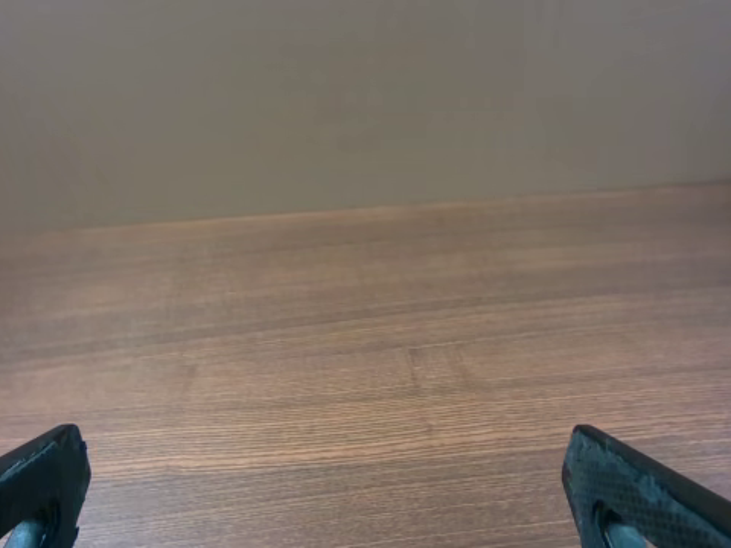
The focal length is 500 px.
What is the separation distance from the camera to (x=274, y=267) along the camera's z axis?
49.4 cm

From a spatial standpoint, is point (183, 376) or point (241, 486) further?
point (183, 376)

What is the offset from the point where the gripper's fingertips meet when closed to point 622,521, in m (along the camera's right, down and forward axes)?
(0.049, 0.006, -0.013)

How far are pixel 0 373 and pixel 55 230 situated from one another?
0.271 meters

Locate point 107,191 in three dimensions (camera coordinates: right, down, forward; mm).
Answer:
(-304, -98, 560)

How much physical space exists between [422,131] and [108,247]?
381 millimetres

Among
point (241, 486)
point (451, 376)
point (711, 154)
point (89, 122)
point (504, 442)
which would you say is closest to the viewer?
point (241, 486)

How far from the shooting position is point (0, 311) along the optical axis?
433mm

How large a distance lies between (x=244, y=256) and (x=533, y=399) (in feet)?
1.034

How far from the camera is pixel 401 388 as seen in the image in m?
0.347

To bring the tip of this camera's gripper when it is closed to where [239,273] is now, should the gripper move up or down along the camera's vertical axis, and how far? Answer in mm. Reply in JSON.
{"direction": "up", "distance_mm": 35}

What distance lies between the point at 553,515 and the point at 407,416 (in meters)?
0.100

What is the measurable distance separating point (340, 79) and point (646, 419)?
0.421 meters

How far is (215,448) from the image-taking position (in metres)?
0.302

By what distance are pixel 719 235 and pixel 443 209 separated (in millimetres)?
286

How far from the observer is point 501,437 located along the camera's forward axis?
12.21 inches

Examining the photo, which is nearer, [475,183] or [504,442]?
[504,442]

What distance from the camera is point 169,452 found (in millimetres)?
299

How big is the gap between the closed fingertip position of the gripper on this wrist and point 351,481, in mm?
206

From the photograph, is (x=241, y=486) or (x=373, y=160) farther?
(x=373, y=160)

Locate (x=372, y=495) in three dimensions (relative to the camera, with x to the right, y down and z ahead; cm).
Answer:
(0.3, 12.3, 27.5)

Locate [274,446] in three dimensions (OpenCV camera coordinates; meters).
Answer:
(-0.057, 0.108, 0.304)

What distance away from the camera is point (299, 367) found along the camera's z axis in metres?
0.366

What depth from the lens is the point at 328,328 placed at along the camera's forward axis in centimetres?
40.8

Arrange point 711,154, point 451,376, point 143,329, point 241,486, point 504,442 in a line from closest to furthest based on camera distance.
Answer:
1. point 241,486
2. point 504,442
3. point 451,376
4. point 143,329
5. point 711,154

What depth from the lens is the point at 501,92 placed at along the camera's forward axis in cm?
56.5

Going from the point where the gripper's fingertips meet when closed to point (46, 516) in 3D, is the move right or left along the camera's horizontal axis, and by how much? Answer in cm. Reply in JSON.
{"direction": "left", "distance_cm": 4.6}
